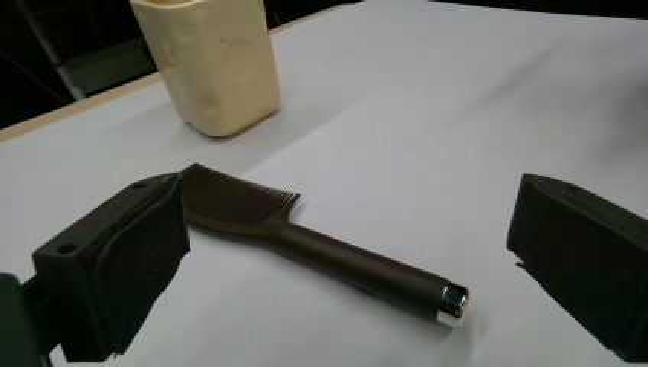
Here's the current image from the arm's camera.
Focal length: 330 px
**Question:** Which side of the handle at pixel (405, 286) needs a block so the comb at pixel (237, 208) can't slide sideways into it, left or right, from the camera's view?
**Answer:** Left

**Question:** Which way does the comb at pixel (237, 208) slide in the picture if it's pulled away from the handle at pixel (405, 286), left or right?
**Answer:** Left

